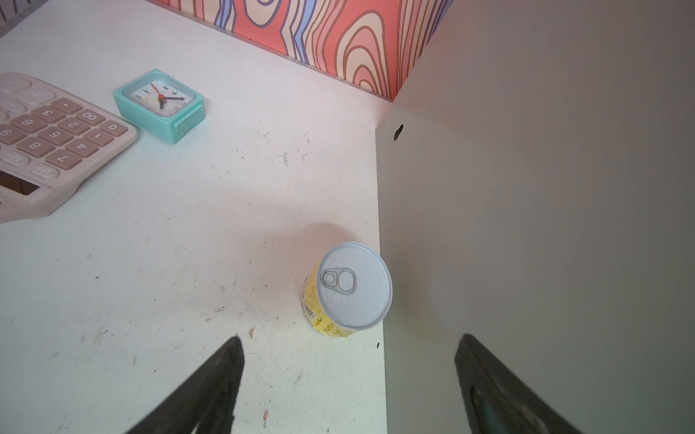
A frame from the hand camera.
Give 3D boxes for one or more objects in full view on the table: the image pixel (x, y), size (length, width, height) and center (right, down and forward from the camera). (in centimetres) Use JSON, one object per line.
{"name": "yellow tin can", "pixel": [349, 291], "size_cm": [7.4, 7.0, 6.1], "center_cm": [-0.6, 7.1, 24.4]}
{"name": "teal alarm clock", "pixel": [155, 101], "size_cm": [7.2, 6.6, 3.2], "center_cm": [-20.7, -11.5, 27.7]}

